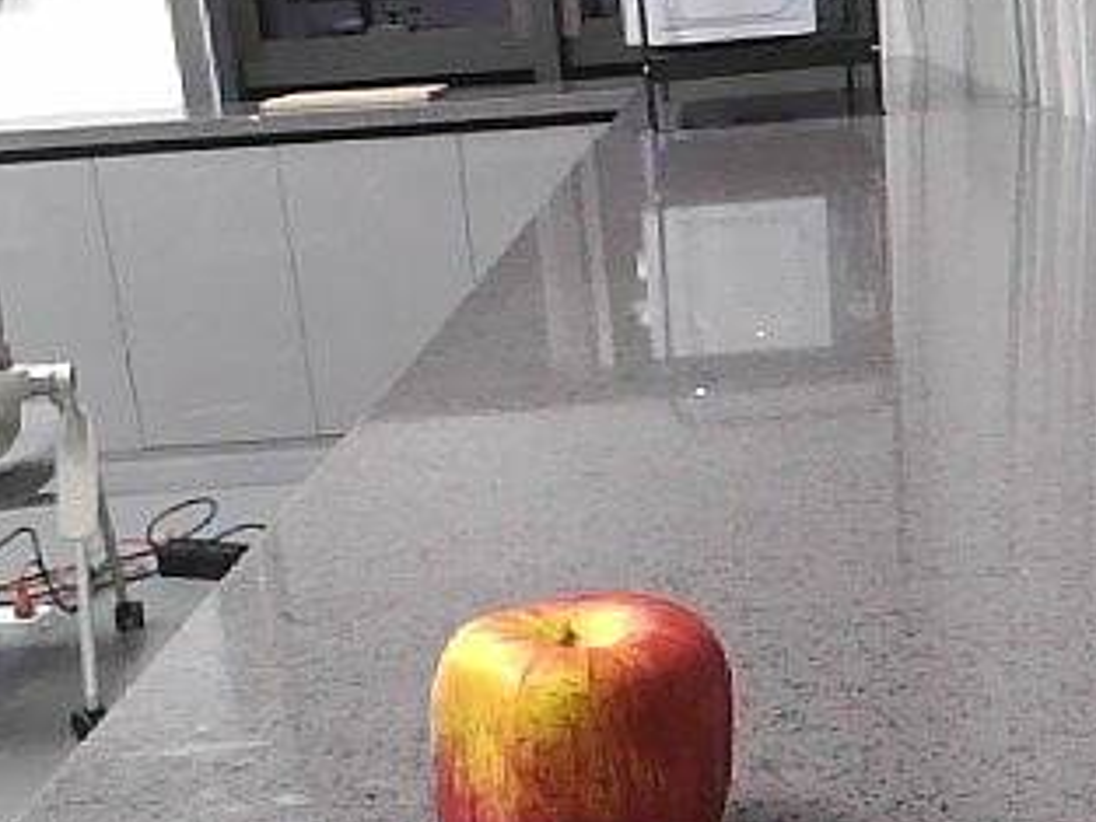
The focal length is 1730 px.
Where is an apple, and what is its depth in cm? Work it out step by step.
Location: (579, 711)
Edge pixels: (435, 750), (730, 750)
Apparent size = 730 - 435 = 295 px
Real size ≈ 6.5 cm
Depth = focal length × real size / apparent size = 1730 × 6.5 / 295 = 38.1 cm
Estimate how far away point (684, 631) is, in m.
0.388
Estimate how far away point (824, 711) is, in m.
0.475
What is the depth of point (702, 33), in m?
2.707
